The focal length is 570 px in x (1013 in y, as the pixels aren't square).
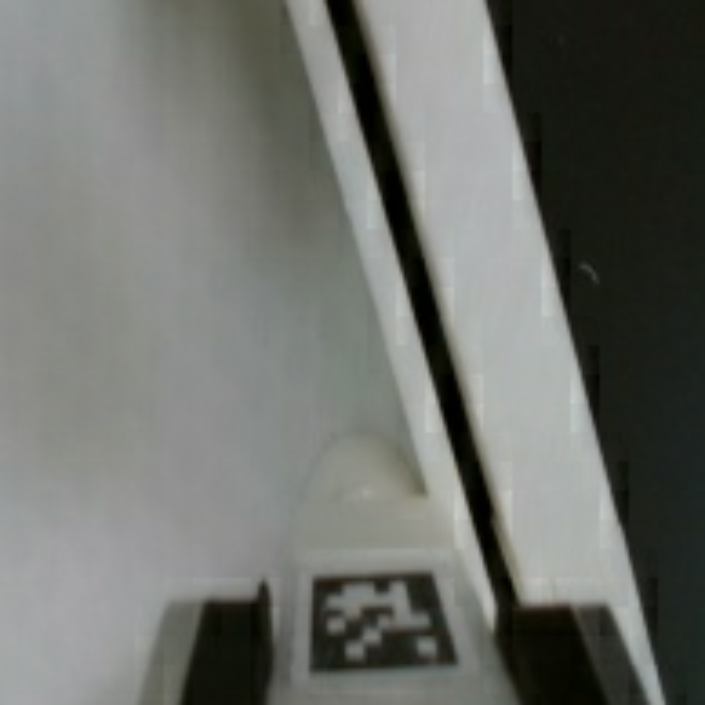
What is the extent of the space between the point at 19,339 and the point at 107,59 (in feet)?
0.150

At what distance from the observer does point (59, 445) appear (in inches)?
5.77

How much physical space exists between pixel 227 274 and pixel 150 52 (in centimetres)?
3.4

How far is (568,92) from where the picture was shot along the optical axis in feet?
0.451

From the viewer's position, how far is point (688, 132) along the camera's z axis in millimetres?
139

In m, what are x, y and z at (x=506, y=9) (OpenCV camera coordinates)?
(0.036, -0.046, 0.135)

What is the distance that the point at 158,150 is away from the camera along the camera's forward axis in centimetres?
13.9

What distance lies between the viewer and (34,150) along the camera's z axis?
0.456 feet

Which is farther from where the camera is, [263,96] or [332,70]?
[263,96]

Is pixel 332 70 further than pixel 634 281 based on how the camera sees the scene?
No

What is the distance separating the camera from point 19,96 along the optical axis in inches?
5.42

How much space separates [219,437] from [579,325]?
92 mm

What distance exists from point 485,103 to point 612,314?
0.179ft

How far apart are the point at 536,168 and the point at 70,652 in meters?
0.139

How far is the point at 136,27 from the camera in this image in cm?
13.6

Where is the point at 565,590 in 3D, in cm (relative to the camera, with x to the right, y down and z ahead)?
(4.5, 2.8, 12.3)

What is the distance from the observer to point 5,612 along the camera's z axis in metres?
0.151

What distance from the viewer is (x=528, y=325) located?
0.116 meters

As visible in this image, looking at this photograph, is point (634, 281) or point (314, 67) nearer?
point (314, 67)

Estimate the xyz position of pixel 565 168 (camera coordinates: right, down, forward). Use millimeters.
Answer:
(51, -25, 139)

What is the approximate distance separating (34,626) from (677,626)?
0.168m
